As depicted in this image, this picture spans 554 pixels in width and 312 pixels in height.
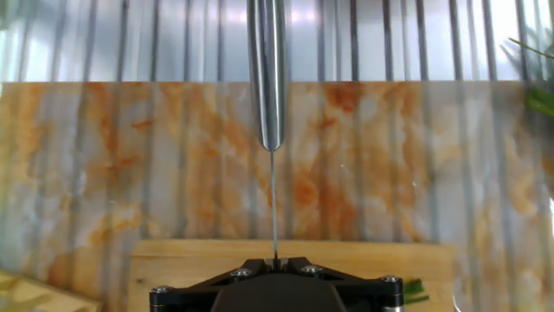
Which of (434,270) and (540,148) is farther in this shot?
(540,148)

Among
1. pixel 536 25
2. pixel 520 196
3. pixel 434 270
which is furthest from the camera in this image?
pixel 536 25

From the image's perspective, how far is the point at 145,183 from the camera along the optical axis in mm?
446

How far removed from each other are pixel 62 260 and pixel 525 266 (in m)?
0.507

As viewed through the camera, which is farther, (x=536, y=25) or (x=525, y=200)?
(x=536, y=25)

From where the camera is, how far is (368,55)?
46.8 centimetres

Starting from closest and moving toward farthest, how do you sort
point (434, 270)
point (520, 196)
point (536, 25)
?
point (434, 270), point (520, 196), point (536, 25)

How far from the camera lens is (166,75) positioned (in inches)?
18.47

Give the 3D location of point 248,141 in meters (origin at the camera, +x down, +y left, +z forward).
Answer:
(-0.023, 0.038, 0.452)

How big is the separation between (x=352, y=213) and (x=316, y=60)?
0.610ft

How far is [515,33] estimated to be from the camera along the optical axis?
0.468 m

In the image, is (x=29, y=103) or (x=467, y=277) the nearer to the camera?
(x=467, y=277)

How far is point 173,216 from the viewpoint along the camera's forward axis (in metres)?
0.439

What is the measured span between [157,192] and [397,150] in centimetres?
27.7

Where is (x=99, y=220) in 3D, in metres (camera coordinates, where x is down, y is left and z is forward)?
(0.066, 0.202, 0.440)

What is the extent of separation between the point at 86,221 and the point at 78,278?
62mm

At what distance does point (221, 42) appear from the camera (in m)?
0.474

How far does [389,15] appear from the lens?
47.6cm

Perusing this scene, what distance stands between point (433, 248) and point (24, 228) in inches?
17.69

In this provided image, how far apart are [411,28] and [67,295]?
1.610ft

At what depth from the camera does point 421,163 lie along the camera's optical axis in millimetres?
445

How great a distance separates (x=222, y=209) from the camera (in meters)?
0.440

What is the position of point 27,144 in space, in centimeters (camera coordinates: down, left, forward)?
(-2.0, 29.4, 45.5)
